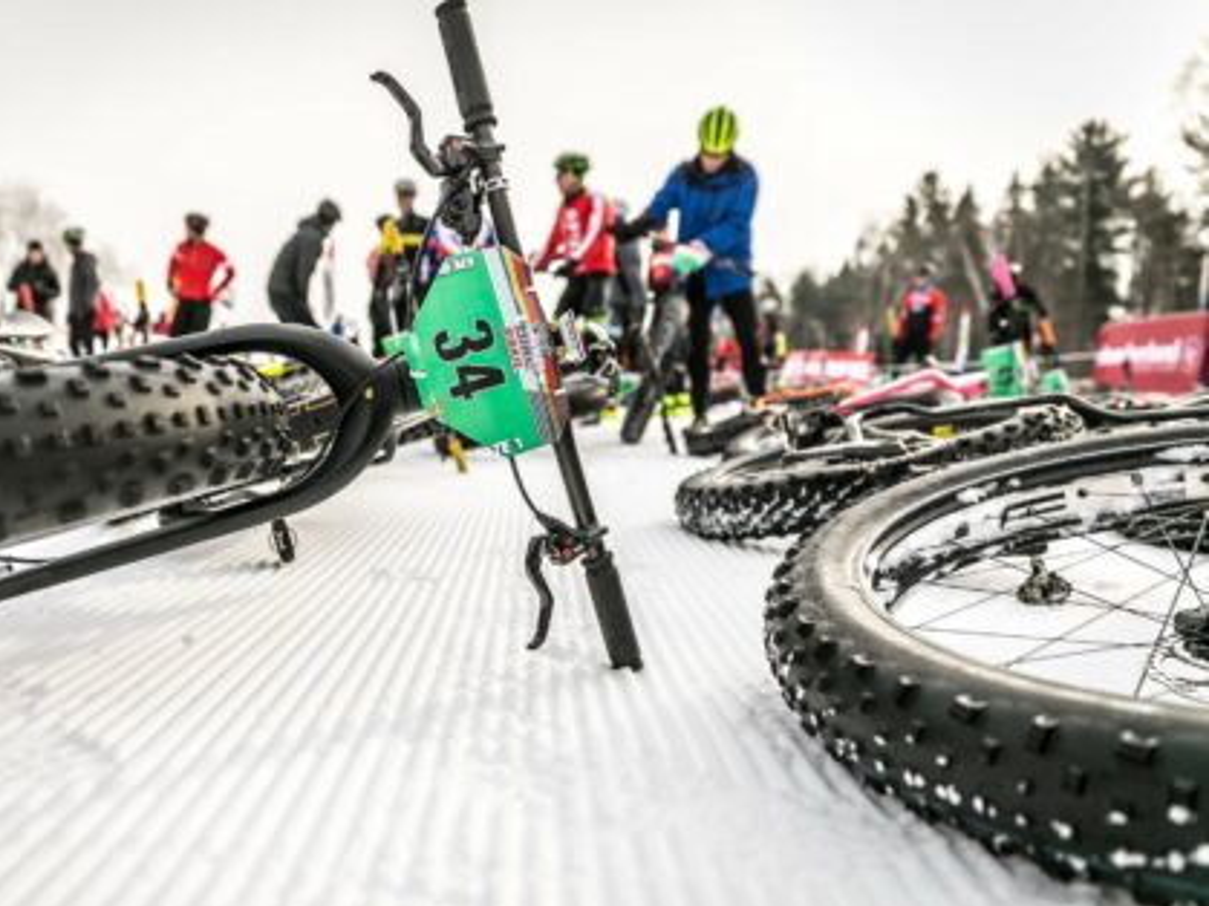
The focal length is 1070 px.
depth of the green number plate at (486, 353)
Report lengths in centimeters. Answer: 115.2 centimeters
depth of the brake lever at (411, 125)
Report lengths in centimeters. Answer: 117.4 centimeters
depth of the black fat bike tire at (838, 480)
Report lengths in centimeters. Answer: 155.9 centimeters
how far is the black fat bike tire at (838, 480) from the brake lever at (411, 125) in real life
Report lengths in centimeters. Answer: 80.6 centimeters
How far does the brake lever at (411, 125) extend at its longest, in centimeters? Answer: 13.3 centimeters
